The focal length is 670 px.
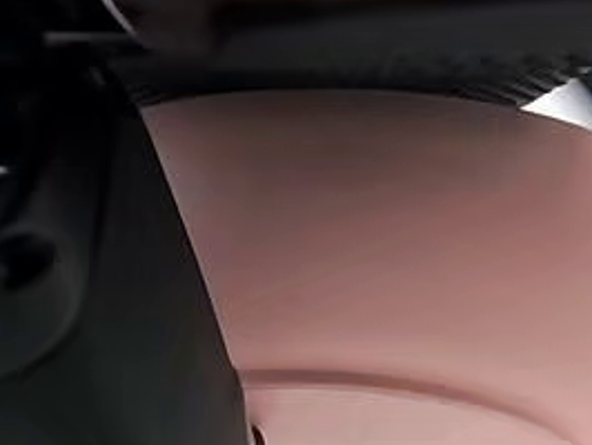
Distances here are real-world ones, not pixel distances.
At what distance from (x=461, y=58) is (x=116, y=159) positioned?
34 mm

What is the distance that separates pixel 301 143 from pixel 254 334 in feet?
0.10

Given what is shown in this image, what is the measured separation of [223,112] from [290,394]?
0.152 ft

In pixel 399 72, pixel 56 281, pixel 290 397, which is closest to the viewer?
pixel 56 281

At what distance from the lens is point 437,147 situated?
0.266 ft

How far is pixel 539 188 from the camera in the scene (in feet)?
0.28

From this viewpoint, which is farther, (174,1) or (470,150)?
(470,150)

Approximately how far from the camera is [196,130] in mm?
82

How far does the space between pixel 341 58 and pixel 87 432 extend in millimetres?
42

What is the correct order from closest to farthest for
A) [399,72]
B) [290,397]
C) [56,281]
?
[56,281] → [399,72] → [290,397]

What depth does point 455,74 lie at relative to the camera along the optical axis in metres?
0.07

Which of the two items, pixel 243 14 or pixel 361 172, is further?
pixel 361 172

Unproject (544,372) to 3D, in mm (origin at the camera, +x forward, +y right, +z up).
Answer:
(99, 38, -23)

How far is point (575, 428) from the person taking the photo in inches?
4.26

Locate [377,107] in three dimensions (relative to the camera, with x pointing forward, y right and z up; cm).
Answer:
(7.9, 0.9, 1.3)

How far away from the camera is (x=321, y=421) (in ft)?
0.36

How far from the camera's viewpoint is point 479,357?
0.10m

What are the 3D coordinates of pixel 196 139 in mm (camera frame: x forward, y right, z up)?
(82, -12, 10)

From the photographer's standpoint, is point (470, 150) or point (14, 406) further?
point (470, 150)

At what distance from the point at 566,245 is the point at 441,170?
0.85 inches

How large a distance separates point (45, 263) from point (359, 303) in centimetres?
5.1

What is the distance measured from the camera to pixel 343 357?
0.313ft

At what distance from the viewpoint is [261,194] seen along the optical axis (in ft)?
0.28
